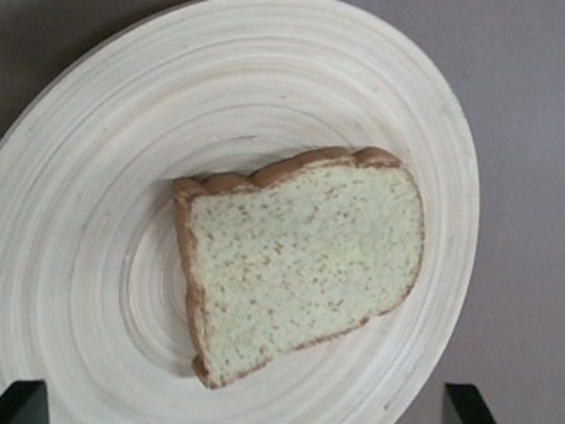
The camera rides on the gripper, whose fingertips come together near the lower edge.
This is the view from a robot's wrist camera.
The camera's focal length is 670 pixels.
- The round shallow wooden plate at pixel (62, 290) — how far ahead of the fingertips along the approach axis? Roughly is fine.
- 144 millimeters
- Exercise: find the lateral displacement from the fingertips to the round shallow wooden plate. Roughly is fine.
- left: 94 millimeters
